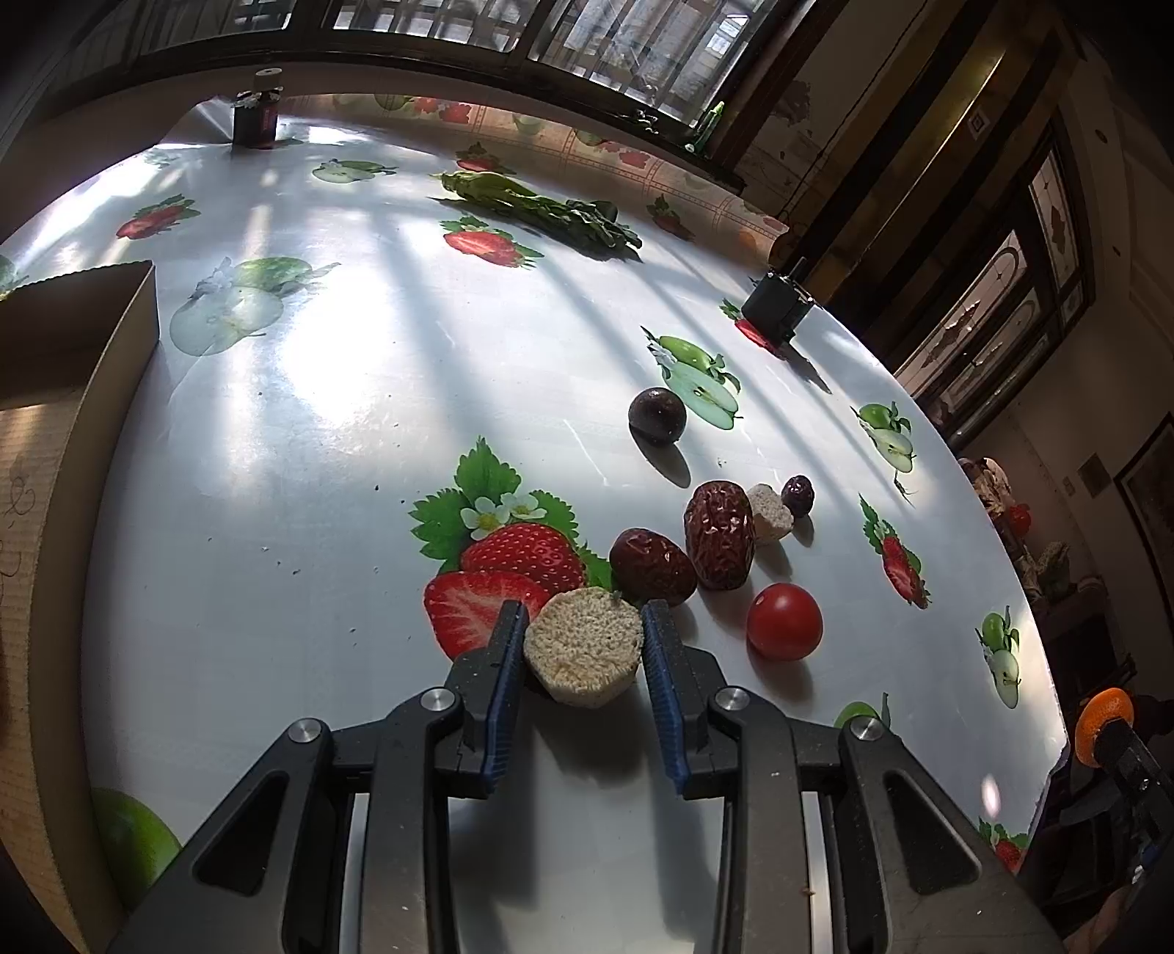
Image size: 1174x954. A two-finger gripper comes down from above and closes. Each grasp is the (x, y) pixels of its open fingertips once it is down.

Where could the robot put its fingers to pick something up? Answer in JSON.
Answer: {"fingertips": [[597, 390], [705, 462]]}

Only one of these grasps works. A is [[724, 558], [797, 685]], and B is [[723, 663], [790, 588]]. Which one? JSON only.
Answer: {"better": "B", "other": "blocked"}

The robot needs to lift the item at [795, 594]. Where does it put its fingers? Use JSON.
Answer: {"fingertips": [[749, 555], [812, 706]]}

